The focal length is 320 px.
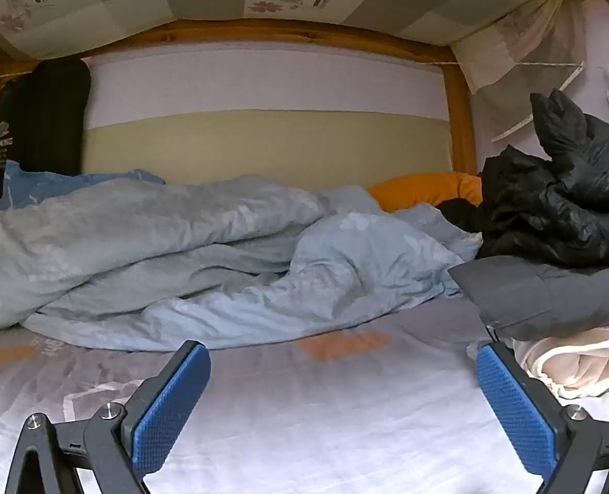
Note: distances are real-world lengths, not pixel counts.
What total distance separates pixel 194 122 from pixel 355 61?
64.3cm

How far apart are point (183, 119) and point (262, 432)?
97.9cm

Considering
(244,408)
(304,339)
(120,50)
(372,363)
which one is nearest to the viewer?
(244,408)

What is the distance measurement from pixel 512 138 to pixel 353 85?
635 millimetres

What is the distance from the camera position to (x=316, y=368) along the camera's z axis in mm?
358

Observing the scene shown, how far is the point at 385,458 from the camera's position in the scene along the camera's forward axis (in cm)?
19.1

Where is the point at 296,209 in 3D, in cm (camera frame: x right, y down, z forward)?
(-1.8, -8.6, 72.3)

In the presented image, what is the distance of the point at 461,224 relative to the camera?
787mm

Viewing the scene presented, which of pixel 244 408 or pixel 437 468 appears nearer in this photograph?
pixel 437 468

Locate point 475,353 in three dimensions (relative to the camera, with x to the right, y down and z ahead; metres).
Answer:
(0.205, 0.131, 0.328)

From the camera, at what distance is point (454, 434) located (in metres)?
0.20

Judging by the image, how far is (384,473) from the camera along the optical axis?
0.579 feet

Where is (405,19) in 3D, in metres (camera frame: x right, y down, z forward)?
(0.329, -0.803, 0.857)

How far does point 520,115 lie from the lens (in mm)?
832

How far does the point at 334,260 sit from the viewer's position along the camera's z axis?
581 millimetres

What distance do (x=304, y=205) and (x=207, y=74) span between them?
638mm

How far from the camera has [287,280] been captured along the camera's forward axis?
50.7cm

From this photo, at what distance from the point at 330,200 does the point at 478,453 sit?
2.301ft

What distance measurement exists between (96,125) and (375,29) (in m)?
1.05

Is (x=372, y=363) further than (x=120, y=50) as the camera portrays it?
No

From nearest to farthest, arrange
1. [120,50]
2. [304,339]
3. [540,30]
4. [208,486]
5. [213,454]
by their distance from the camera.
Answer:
[208,486] < [213,454] < [304,339] < [540,30] < [120,50]

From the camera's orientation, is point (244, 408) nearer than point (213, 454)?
No

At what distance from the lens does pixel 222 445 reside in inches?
8.65
